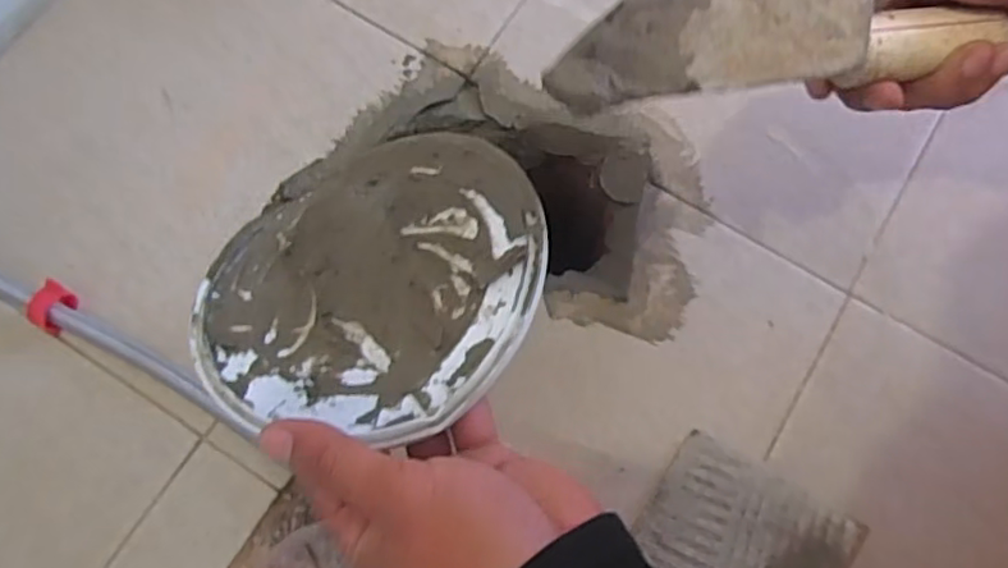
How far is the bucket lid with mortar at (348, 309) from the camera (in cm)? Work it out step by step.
Opposite edges: (199, 287), (544, 284)
Actual size ≈ 15.9 cm
Apparent size = √((544 − 199)² + (287 − 284)²) = 345 px
Focal length ≈ 750 px
Distance from the camera = focal length × actual size ÷ apparent size = 750 × 15.9 ÷ 345 = 34.6 cm
